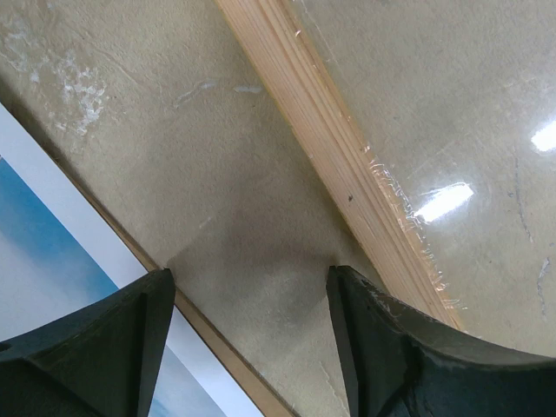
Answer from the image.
Question: Is it more than 100 millimetres from the camera to the brown backing sheet at column 226, row 347?
A. Yes B. No
Answer: A.

Question: Need to know the nearer one: the spot at column 312, row 301 or the spot at column 194, row 121.
A. the spot at column 312, row 301 B. the spot at column 194, row 121
Answer: B.

Question: Which lies at the greater depth: the spot at column 498, row 166 or the spot at column 133, row 354?
A. the spot at column 133, row 354 B. the spot at column 498, row 166
Answer: B.

Question: Tell me the distance from the camera to the spot at column 552, row 274.
A. 243 millimetres B. 156 millimetres
Answer: B.

Question: How far into the scene is the spot at column 496, row 346, counting from the camera?
A. 184 millimetres B. 116 millimetres C. 73 millimetres
Answer: C.

Question: Let me know the depth of the spot at column 526, row 290.
A. 158 millimetres B. 624 millimetres C. 314 millimetres
Answer: A.

